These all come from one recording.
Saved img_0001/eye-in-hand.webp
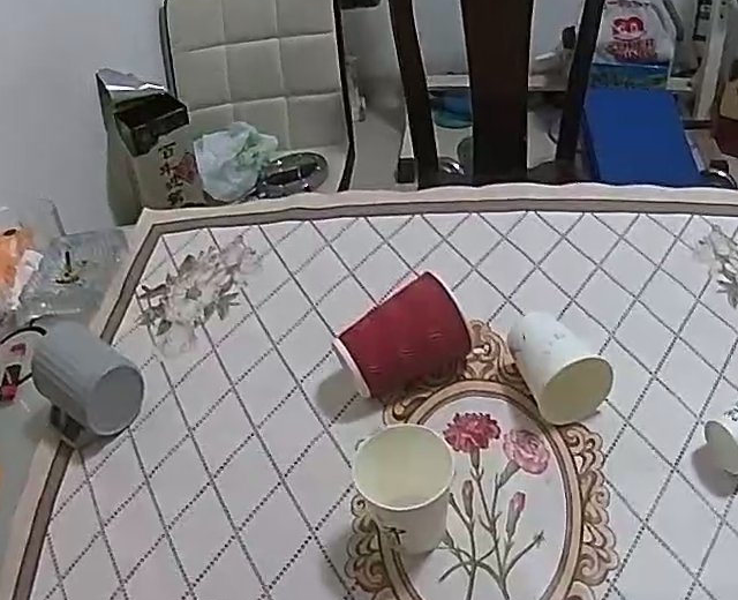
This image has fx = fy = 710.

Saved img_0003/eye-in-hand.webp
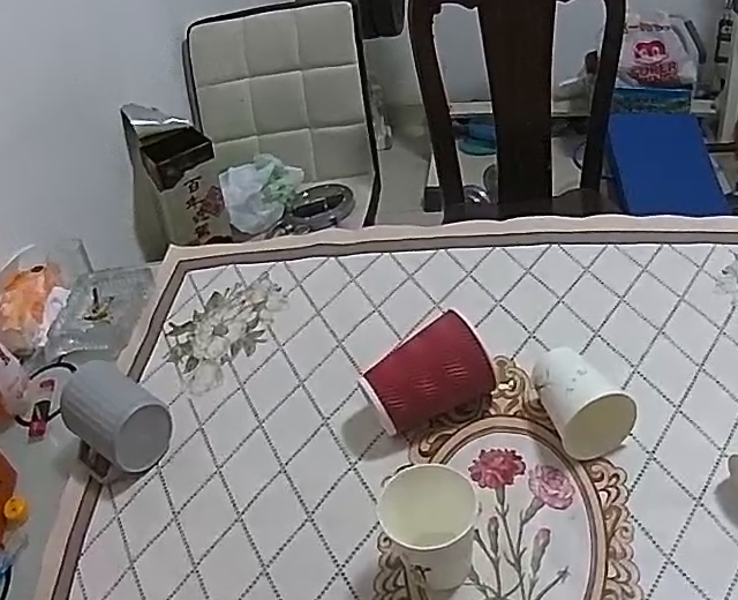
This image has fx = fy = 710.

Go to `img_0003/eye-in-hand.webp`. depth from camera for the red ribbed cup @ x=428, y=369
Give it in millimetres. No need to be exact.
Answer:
623
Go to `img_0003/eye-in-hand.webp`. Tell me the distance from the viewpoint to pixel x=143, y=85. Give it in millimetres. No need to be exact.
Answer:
1377
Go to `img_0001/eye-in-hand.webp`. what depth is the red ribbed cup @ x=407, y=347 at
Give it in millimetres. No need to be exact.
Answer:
622
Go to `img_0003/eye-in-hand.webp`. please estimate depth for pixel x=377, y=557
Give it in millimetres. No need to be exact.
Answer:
561
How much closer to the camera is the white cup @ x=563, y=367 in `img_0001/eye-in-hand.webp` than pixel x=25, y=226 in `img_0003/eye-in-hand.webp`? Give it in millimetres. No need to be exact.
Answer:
452
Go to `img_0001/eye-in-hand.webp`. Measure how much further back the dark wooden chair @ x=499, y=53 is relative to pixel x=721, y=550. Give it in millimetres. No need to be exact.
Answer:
866
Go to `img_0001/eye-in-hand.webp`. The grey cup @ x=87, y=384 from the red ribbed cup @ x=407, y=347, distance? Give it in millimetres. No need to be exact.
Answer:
302
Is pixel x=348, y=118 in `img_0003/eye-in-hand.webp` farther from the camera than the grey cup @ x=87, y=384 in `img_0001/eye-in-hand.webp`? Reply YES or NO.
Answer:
YES.
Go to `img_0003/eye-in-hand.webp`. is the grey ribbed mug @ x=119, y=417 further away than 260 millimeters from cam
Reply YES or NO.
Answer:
YES.
